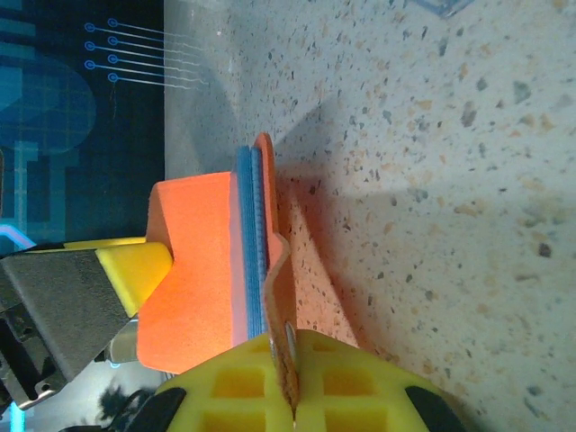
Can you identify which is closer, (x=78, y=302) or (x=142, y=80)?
(x=78, y=302)

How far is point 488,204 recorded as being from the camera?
62mm

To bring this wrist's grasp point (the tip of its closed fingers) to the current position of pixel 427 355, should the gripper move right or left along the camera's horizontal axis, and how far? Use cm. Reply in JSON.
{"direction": "right", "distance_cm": 2.8}

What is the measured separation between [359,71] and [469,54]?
0.118 feet

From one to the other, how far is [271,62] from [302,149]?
5.4 centimetres

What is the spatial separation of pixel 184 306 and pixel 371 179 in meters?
0.127

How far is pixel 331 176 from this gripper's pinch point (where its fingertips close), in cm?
5.2

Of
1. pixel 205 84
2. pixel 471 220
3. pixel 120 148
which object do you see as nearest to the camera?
pixel 471 220

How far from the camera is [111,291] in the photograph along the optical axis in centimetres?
15.8

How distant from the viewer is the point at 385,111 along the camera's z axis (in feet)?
0.285

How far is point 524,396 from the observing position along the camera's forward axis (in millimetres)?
56

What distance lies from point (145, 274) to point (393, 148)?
0.439ft

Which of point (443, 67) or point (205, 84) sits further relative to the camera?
point (205, 84)

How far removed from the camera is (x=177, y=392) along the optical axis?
6.2 cm

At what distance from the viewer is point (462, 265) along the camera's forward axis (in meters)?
0.067

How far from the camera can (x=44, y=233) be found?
608 millimetres

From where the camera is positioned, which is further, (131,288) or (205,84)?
(205,84)

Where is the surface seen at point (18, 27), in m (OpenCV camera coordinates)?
(-0.473, -0.336, 0.610)

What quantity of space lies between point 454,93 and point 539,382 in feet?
0.172

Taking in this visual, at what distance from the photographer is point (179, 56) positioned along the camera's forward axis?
1.453 feet

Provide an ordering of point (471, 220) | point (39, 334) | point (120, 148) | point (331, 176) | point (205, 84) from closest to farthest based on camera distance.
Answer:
point (471, 220)
point (331, 176)
point (39, 334)
point (205, 84)
point (120, 148)

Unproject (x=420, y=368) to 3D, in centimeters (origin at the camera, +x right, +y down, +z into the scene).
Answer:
(2.9, 3.3, 7.7)

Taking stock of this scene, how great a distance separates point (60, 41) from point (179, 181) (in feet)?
2.144

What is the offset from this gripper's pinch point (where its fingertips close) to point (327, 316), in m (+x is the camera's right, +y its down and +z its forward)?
(0.011, -0.004, 0.020)

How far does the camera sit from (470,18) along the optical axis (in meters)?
0.065

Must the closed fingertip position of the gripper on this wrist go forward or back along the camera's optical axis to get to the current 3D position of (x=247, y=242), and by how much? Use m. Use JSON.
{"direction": "forward", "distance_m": 0.022}

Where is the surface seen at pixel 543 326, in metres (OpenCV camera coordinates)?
(0.039, 0.016, 0.054)
